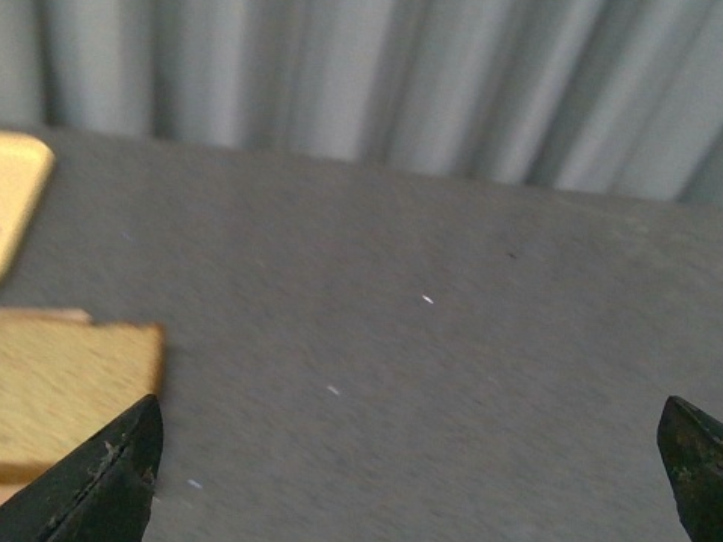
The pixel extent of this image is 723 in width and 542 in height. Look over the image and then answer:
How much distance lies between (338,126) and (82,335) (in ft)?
1.341

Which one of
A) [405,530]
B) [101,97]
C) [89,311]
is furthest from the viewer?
[101,97]

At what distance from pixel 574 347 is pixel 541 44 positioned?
14.28 inches

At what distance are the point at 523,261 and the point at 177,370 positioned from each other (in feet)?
1.224

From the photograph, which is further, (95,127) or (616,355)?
(95,127)

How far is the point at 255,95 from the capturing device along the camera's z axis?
0.675 m

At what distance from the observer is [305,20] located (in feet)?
2.121

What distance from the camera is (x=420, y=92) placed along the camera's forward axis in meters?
0.721

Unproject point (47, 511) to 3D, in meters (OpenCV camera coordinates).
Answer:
(-0.038, 0.029, 0.070)

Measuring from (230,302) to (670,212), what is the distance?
620mm

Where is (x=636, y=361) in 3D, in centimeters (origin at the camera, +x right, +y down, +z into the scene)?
(24.6, 8.1, 54.1)

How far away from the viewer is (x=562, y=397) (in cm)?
48.4

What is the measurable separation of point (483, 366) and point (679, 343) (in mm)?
224

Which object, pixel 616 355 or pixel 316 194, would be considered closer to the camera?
pixel 616 355

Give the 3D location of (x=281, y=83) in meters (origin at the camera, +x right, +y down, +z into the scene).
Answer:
(-0.092, -0.215, 0.688)

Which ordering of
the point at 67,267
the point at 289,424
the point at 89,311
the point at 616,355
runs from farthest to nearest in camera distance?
the point at 616,355
the point at 67,267
the point at 89,311
the point at 289,424

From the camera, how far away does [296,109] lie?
708 mm

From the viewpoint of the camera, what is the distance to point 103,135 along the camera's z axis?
0.645 meters

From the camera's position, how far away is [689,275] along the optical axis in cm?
68.3

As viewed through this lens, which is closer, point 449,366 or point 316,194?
point 449,366

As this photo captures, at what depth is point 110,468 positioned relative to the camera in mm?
80

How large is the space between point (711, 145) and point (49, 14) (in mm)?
808

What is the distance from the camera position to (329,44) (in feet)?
2.145
